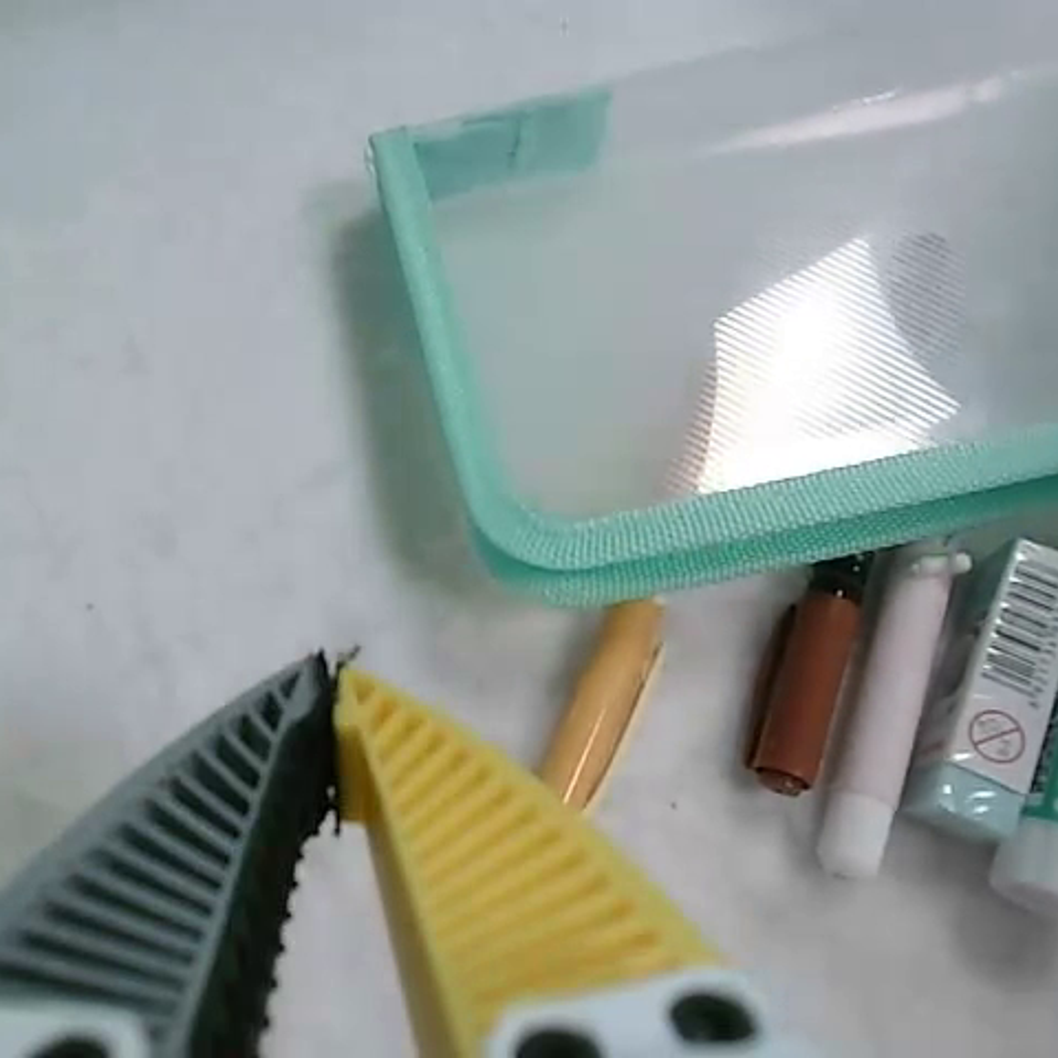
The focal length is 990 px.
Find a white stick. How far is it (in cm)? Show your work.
Location: (887, 719)
Opposite edges: (837, 873), (935, 548)
Size in the image = √((935 − 837)² + (873 − 548)²) = 339 px
Actual size ≈ 7.1 cm
Distance from the camera = focal length × actual size / size in the image = 990 × 7.1 / 339 = 20.7 cm
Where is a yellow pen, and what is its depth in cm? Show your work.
Location: (605, 702)
Opposite edges: (573, 686), (636, 714)
Size in the image = √((636 − 573)² + (714 − 686)²) = 69 px
Actual size ≈ 1.4 cm
Distance from the camera = focal length × actual size / size in the image = 990 × 1.4 / 69 = 20.1 cm
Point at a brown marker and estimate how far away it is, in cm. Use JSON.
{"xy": [805, 684], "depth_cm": 20.1}
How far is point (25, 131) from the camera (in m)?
0.30
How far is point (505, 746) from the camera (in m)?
0.21
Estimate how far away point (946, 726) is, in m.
0.20
